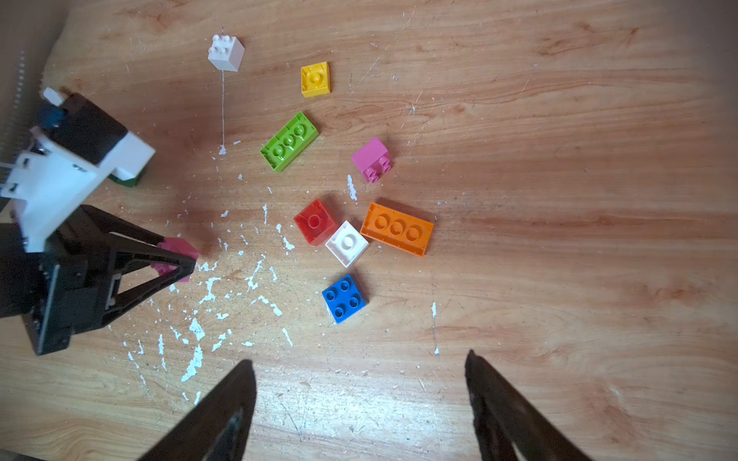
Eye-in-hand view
<question>Reading the photo row by row from the top, which of the blue brick at 342,295 or the pink brick at 370,159 would you reach first?</question>
<answer>the pink brick</answer>
<question>If objects were handed over in order from the top of the image to the bottom, which of the pink brick at 370,159 or the blue brick at 342,295 would be handed over last?</question>
<answer>the blue brick</answer>
